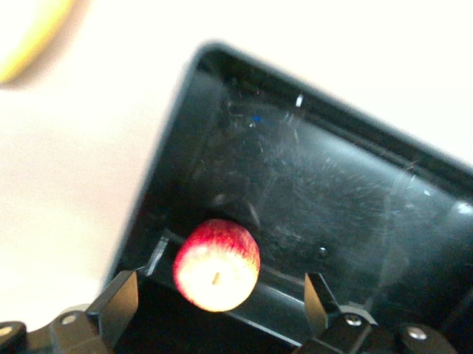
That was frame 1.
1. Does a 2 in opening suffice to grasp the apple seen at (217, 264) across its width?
no
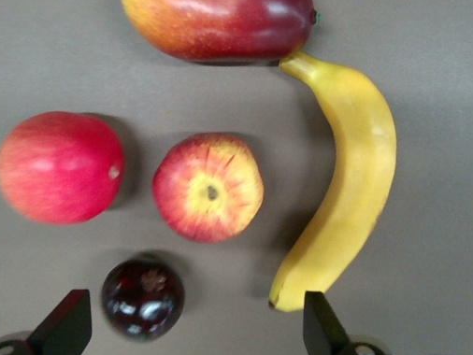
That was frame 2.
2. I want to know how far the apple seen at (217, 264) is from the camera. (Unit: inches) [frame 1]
~8.7 in
